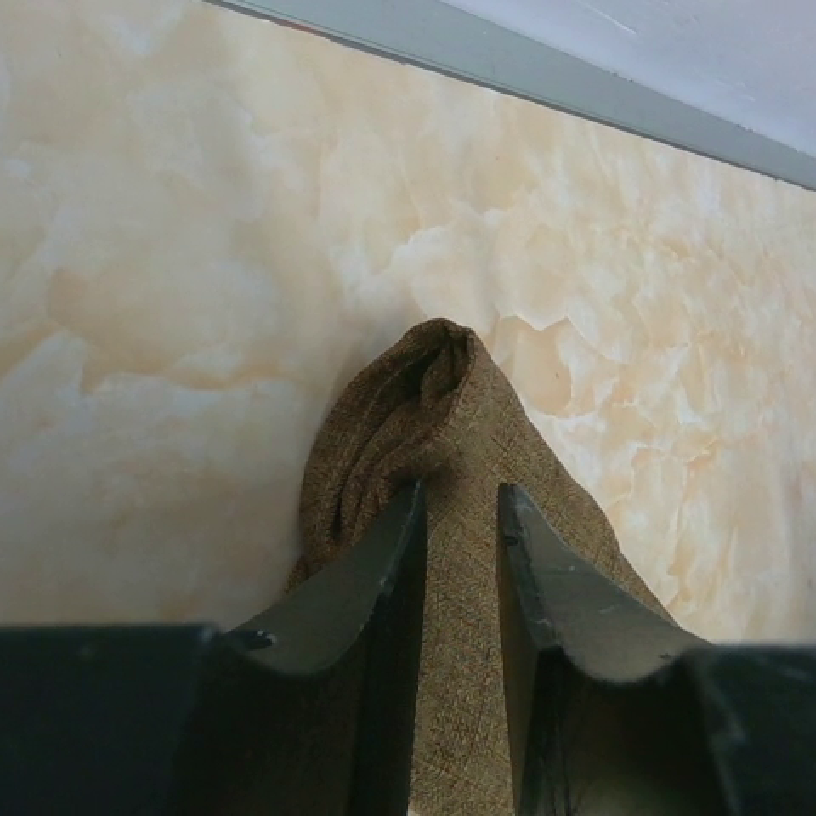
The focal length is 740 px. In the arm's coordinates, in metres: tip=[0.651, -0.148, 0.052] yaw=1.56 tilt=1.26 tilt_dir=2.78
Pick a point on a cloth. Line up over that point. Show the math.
Cloth: at (425, 420)
Spot straight below the gripper: (452, 504)
Error right in the image ≈ -0.006 m
Error up in the image ≈ 0.016 m
Image right, in the arm's axes = (cos(yaw), sin(yaw)) = (cos(1.56), sin(1.56)) = (0.011, 1.000)
Image up, in the arm's axes = (-sin(yaw), cos(yaw)) = (-1.000, 0.011)
Move = error right × image right + error up × image up = -0.006 × (0.011, 1.000) + 0.016 × (-1.000, 0.011) = (-0.016, -0.006) m
New position = tip + move = (0.651, -0.148) + (-0.016, -0.006) = (0.635, -0.154) m
Length of the move = √((-0.016)² + (-0.006)²) = 0.017 m
Lined up before moving (within 0.02 m)? 0.017 < 0.02, so yes
